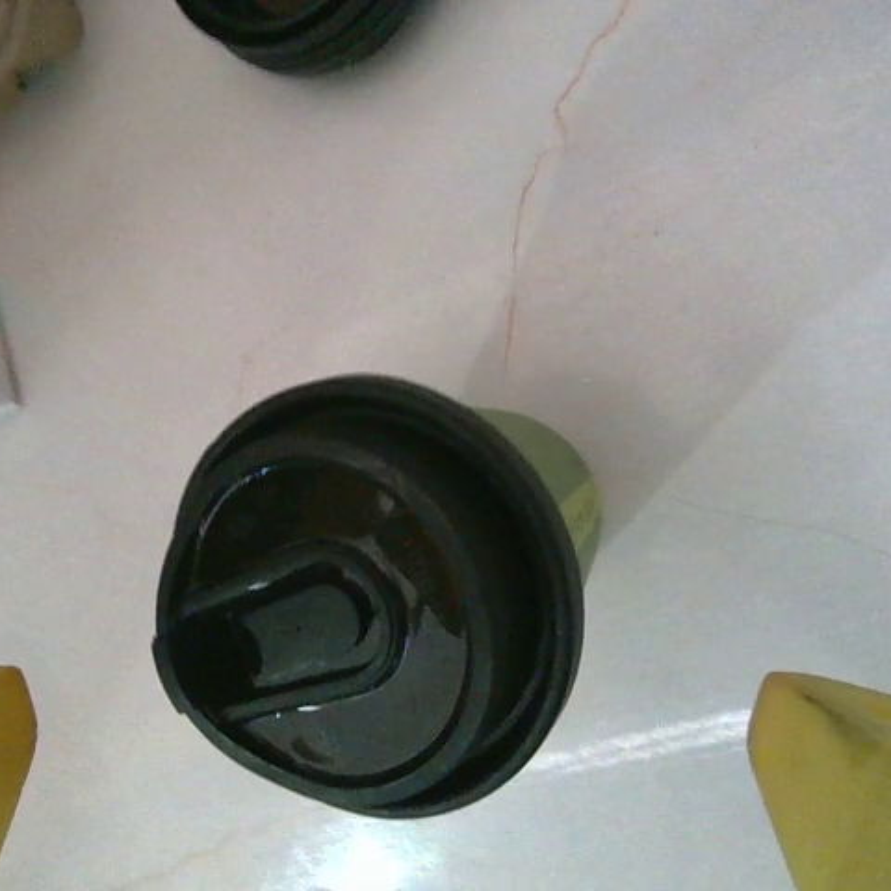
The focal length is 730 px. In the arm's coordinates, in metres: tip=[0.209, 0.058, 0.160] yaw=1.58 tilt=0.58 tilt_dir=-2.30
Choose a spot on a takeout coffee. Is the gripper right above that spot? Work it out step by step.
Takeout coffee: pixel (370, 594)
Where the gripper would land: (472, 635)
Gap right in the picture ≈ -0.018 m
Gap up in the picture ≈ 0.005 m
Picture right, in the arm's axes = (cos(yaw), sin(yaw)) = (cos(1.58), sin(1.58)) = (-0.009, 1.000)
Picture up, in the arm's axes = (-sin(yaw), cos(yaw)) = (-1.000, -0.009)
Move = gap right · picture right + gap up · picture up = -0.018 · (-0.009, 1.000) + 0.005 · (-1.000, -0.009) = (-0.005, -0.018) m
Goal = tip + move = (0.209, 0.058) + (-0.005, -0.018) = (0.204, 0.040) m
Distance to move = √((-0.005)² + (-0.018)²) = 0.019 m
Lined up (within 0.02 m)? 0.019 < 0.02, so yes
